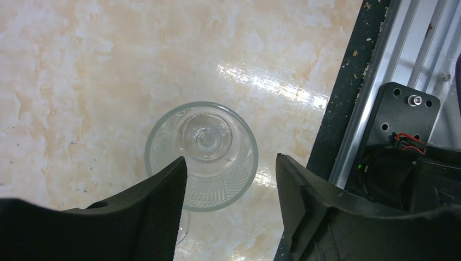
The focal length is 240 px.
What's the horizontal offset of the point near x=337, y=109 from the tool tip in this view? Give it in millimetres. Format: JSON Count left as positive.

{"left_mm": -121}

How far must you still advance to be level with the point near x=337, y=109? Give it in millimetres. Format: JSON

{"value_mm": 115}

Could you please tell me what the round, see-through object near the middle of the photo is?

It is a clear drinking glass or cup.

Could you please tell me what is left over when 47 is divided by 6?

The remainder is 5.

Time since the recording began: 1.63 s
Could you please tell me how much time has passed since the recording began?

1.63 seconds have passed since the recording began.

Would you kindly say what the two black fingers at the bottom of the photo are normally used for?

They are normally used for grasping and holding objects.

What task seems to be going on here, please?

Picking up or placing a glass

